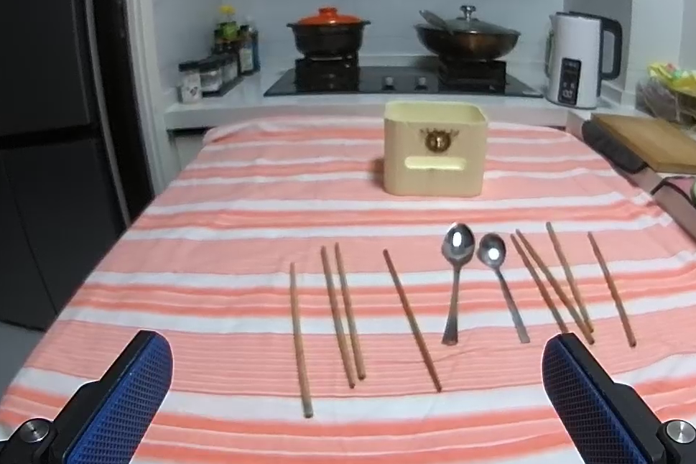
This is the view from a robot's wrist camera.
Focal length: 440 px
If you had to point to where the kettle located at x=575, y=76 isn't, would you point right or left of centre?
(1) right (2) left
2
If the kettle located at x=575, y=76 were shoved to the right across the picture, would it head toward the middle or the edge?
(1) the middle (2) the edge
2
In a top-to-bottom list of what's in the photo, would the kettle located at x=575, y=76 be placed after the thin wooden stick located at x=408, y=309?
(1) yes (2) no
2
